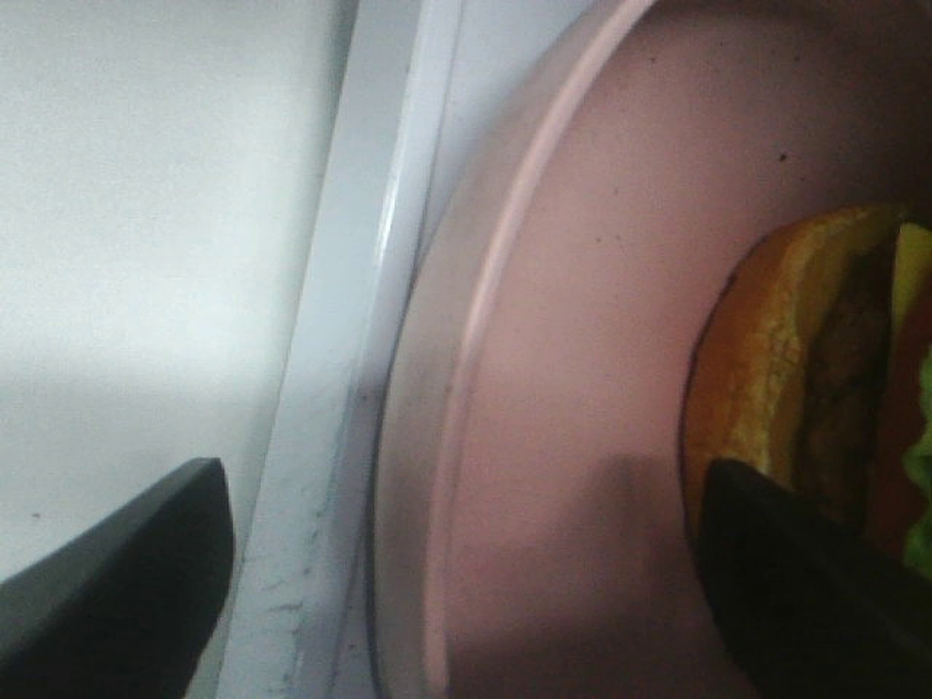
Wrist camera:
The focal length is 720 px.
**Would the burger at pixel (x=794, y=364) have to move rightward in the picture to reach its centre?**
no

**If the burger at pixel (x=794, y=364) were pushed to the left in the image, would it end up nearer the photo's centre?**
yes

